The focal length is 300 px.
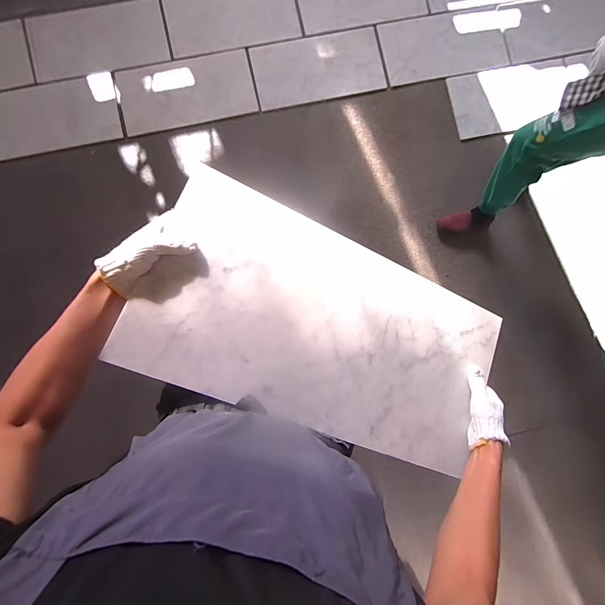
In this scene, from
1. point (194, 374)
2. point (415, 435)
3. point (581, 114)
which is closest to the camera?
point (194, 374)

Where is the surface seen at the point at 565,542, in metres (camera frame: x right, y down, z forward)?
(1.160, 1.060, 1.316)

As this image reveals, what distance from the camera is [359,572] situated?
0.198 metres

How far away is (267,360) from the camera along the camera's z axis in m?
0.441

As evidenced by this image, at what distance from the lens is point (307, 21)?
4.601ft

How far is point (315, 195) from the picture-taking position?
1.277 m

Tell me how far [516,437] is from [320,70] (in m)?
1.954

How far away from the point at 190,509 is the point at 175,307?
0.276 metres

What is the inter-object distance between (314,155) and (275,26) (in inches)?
27.66

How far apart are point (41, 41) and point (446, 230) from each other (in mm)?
2043

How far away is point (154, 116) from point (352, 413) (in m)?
1.567

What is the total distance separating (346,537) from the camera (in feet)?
0.697

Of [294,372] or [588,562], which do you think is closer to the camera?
[294,372]

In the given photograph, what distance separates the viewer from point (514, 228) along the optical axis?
1.527m

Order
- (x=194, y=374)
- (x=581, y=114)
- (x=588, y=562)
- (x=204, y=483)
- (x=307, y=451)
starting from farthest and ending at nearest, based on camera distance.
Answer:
1. (x=588, y=562)
2. (x=581, y=114)
3. (x=194, y=374)
4. (x=307, y=451)
5. (x=204, y=483)

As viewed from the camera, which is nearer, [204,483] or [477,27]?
[204,483]

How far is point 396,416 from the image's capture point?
1.633 ft

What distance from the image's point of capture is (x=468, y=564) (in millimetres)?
362

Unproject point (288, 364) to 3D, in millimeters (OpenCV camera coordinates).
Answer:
(-21, 93, 451)

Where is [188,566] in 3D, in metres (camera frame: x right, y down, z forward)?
(-0.063, 0.146, 0.165)

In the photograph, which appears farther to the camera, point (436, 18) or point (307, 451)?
point (436, 18)

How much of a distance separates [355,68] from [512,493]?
2143mm

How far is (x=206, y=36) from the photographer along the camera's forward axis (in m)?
1.382
